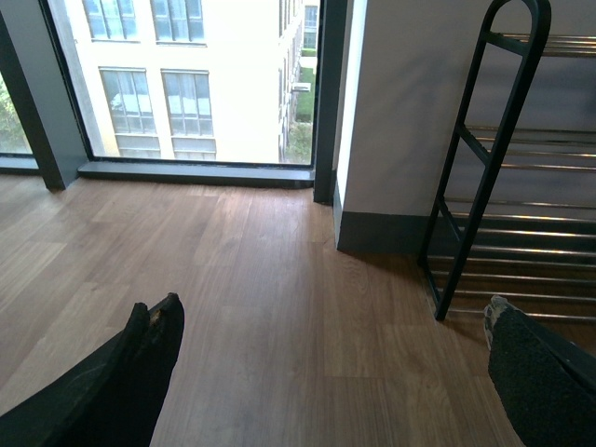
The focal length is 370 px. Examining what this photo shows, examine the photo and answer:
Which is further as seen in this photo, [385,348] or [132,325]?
[385,348]

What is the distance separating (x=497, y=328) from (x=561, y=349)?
0.02 metres

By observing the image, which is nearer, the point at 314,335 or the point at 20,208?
the point at 314,335

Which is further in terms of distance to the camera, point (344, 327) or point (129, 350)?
point (344, 327)

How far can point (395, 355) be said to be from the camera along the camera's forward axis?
27.07 inches

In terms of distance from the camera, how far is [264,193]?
122.9cm

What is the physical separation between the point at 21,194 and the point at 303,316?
1.06 metres

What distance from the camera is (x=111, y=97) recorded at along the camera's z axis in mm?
1261

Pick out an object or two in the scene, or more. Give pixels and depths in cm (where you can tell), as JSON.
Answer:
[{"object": "shoe rack", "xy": [489, 186], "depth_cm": 56.1}, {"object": "floor-level window", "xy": [196, 84]}]

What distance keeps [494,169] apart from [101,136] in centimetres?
129.7

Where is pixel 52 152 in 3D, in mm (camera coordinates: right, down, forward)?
(-780, -243, 1172)

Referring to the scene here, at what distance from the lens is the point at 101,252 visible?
0.94 metres

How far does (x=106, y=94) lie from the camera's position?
1258 millimetres

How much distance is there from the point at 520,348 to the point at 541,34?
1.681 feet

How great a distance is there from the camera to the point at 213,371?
655 millimetres

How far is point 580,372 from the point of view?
6.9 cm

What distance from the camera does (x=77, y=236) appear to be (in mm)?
1003

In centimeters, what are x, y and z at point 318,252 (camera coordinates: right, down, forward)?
(5.4, 6.1, 94.8)
